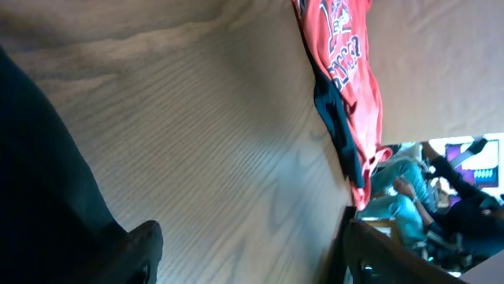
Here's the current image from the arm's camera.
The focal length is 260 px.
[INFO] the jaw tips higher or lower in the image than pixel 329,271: higher
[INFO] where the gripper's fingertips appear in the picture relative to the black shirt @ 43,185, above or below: below
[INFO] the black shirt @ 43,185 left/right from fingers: left 4.0 in
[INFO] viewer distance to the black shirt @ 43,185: 4.9 in
